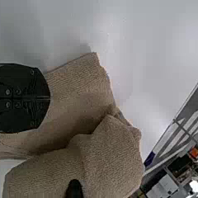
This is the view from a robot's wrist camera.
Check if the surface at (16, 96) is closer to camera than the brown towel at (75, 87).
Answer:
yes
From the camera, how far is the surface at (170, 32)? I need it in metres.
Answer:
0.279 m.
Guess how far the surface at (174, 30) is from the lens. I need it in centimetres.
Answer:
Estimated at 28.0 cm.
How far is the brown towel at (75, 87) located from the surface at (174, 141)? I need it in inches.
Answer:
roughly 220.2 in
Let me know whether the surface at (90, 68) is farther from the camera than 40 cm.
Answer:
no
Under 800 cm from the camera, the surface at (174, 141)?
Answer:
yes
